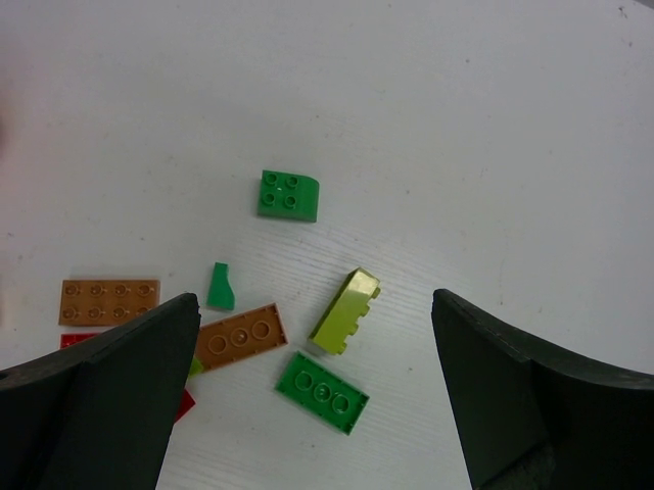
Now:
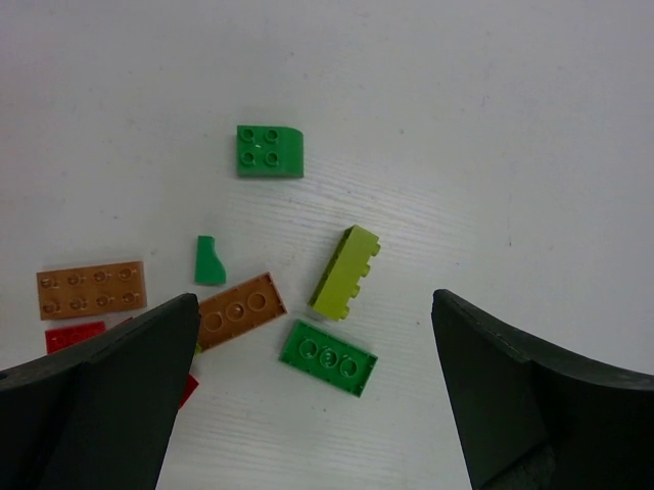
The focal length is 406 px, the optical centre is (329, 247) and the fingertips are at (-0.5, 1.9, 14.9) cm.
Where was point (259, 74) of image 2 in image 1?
[286, 129]
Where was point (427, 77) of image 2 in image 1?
[433, 146]
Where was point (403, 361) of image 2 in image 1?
[393, 405]
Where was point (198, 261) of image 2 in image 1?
[212, 287]
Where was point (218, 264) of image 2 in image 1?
[229, 291]
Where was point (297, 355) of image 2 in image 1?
[293, 387]
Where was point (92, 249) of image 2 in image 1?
[116, 265]
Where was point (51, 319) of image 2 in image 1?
[69, 324]
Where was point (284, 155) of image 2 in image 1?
[301, 199]
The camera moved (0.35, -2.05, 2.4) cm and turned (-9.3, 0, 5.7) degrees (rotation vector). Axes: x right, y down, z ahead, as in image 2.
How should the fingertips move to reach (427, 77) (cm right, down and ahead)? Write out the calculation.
Match in image 1: (433, 146)
Lens distortion: small, but the shift is too small to rely on once the turn is undone
Depth ≈ 31.9 cm
Right of the camera ≈ 7.8 cm
Down from the camera ≈ -13.6 cm
Offset = (right, down, depth) - fingertips = (7.8, -13.6, 31.9) - (-0.5, 1.9, 14.9) = (8.3, -15.5, 17.0) cm
Between the fingers? no
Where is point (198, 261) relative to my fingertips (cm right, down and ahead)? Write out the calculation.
Match in image 1: (212, 287)
Lens distortion: small
With the camera's turn undone = (212, 287) rotated by (9.3, 0, -5.7) degrees = (214, 232)
Parallax in y = 232 - 261 = -29 px
Pixels from centre = 232 - 247 = -15 px
Depth = (focal length × move down - pixels from centre × move ahead) / parallax = (406 × (-2.05) - (-15) × 2.4) / (-29) = (-832.3 - (-36)) / (-29) = -796.3 / (-29) = 27.5 cm
Right of the camera = (x - centre x) × depth / focal length = (198 - 329) × 27.5 / 406 = -8.9 cm
Down from the camera = (y - centre y) × depth / focal length = (261 - 247) × 27.5 / 406 = 0.9 cm
Offset = (right, down, depth) - fingertips = (-8.9, 0.9, 27.5) - (-0.5, 1.9, 14.9) = (-8.4, -1.0, 12.6) cm
Between the fingers? no
